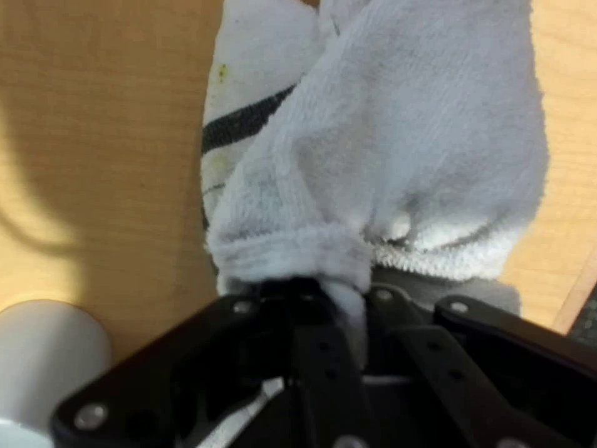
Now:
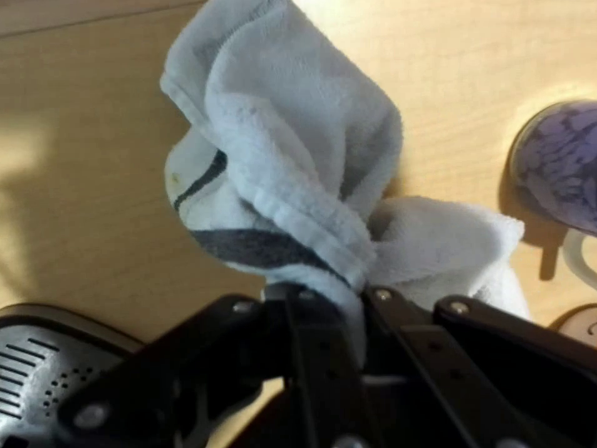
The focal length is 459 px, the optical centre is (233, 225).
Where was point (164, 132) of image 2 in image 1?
out of view
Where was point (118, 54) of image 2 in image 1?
out of view
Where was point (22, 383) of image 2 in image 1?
out of view
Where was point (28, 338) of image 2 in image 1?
out of view
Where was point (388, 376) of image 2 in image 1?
on the gripper
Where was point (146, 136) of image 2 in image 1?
out of view
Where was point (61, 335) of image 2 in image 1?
out of view
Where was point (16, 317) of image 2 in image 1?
out of view
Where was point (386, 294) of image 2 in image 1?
on the gripper
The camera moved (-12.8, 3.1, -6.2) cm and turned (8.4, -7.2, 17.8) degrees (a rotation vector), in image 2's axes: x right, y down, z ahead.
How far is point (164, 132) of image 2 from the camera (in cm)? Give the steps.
Match in image 1: out of view, so can't triangulate
Depth ≈ 27.4 cm
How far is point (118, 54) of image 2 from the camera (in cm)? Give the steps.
Match in image 1: out of view, so can't triangulate
Depth ≈ 26.0 cm
